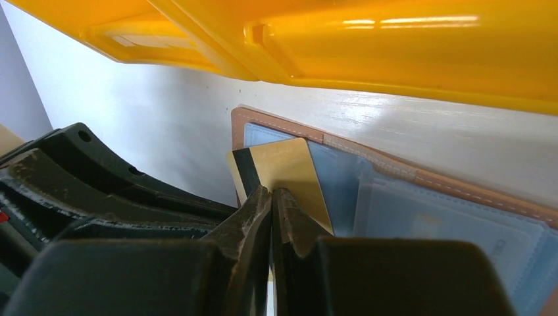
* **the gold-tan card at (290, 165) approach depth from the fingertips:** 0.7 centimetres
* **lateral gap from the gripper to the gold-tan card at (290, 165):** right by 0.9 centimetres
